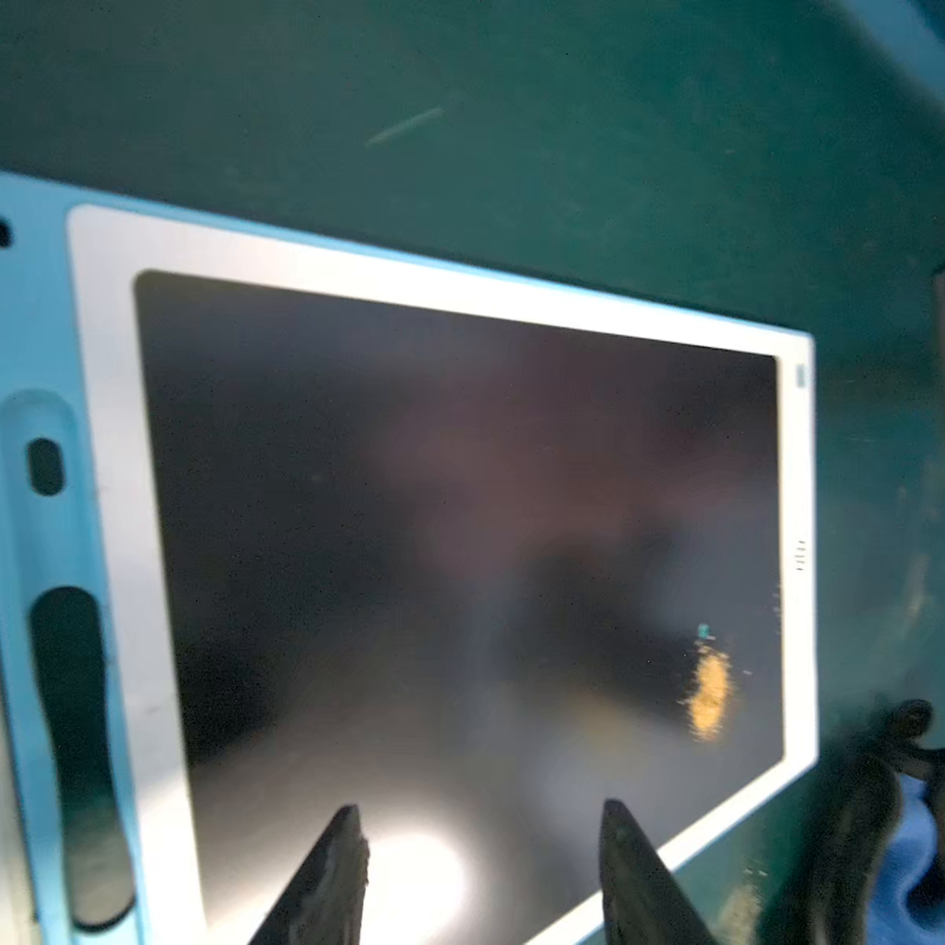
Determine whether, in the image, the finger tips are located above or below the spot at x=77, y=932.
In the image, the finger tips are above the spot at x=77, y=932.

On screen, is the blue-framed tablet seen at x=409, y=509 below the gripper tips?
No.

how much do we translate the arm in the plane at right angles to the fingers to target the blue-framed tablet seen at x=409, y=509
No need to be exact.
Jog 2 cm left and 3 cm up.

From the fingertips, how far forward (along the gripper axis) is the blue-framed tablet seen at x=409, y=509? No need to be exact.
Looks like 5 cm.

